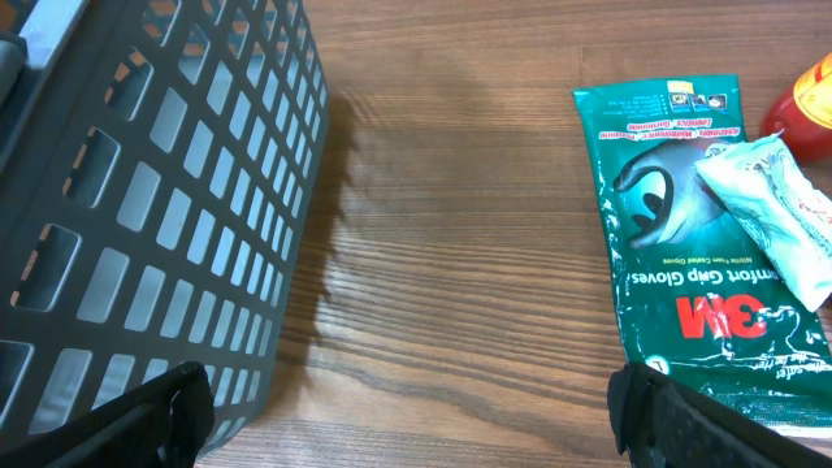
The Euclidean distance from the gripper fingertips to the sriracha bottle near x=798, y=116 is 39cm.
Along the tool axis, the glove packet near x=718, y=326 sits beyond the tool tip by 17cm.
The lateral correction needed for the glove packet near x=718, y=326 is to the right.
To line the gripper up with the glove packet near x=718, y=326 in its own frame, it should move 22cm to the right and 12cm down.
